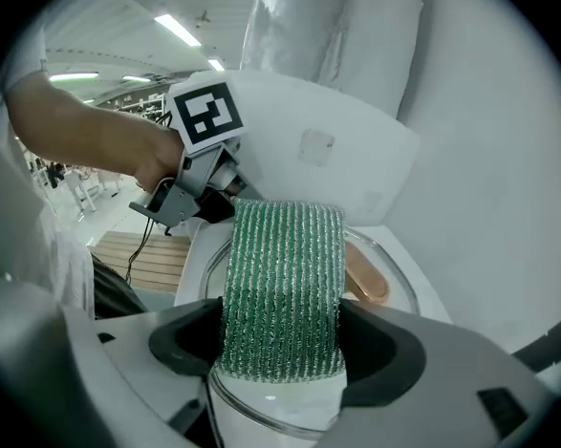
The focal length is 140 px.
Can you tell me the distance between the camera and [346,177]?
0.883 feet

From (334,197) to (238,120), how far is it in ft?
0.78

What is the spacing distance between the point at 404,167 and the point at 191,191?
1.352ft

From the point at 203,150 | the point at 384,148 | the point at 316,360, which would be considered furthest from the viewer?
the point at 384,148

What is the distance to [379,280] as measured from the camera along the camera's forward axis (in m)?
0.11

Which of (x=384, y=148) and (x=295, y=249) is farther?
(x=384, y=148)

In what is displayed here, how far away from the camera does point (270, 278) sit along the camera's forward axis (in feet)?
0.25

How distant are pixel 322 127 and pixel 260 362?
11.39 inches

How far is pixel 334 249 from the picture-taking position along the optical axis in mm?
86

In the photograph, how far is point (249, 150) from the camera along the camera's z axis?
0.22m

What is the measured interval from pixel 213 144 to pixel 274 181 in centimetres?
15.2

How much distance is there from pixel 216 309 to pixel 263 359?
0.124 ft

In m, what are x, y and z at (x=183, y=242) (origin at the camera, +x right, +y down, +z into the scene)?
(-0.991, 0.180, 1.296)

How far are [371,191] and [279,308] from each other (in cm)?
32.9

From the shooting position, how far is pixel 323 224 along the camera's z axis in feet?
0.30

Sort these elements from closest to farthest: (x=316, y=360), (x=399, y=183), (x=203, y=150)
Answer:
(x=316, y=360) < (x=203, y=150) < (x=399, y=183)

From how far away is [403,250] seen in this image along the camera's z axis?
0.26 m

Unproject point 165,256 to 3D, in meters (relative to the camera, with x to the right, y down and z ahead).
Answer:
(-1.066, 0.296, 1.113)

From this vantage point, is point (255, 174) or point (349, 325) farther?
point (255, 174)

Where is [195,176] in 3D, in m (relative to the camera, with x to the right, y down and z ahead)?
(-0.082, -0.047, 0.124)

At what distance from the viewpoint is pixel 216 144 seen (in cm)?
11.9

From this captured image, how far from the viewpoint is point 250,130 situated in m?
0.20

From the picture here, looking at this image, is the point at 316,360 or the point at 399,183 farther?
the point at 399,183
